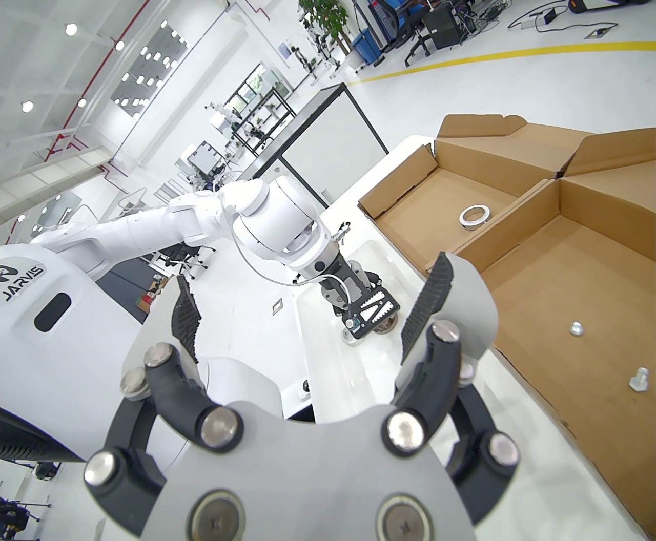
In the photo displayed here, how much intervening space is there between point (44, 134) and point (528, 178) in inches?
263.29

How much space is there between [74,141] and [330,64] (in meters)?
5.541

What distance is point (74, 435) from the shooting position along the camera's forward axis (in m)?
0.310

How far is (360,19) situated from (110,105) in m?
5.144

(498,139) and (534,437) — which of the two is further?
(498,139)

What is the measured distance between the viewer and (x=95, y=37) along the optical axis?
357.3cm

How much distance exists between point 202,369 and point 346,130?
978 mm

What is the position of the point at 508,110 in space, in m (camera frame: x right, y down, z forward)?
(1.275, -0.993, 1.496)

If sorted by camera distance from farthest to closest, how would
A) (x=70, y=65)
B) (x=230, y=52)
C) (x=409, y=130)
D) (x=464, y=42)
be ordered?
(x=230, y=52)
(x=70, y=65)
(x=464, y=42)
(x=409, y=130)

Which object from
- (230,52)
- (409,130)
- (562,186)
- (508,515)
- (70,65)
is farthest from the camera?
(230,52)

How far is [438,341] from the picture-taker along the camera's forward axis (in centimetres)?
7.5

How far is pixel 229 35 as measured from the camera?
180.60 inches

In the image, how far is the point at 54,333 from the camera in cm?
31.4

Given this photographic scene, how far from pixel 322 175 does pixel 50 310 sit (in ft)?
3.130

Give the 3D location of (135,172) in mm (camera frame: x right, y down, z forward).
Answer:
(-3962, -2011, 5421)

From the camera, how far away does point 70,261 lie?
0.419m

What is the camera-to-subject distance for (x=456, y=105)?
1941 mm

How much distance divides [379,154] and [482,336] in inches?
45.00

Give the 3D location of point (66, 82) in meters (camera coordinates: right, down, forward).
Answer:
(-4.239, -3.117, 3.912)

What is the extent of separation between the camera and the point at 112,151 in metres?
5.226

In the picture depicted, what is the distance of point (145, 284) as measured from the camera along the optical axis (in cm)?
393.6

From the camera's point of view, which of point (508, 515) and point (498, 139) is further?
point (498, 139)

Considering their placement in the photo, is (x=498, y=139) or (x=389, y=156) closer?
(x=498, y=139)
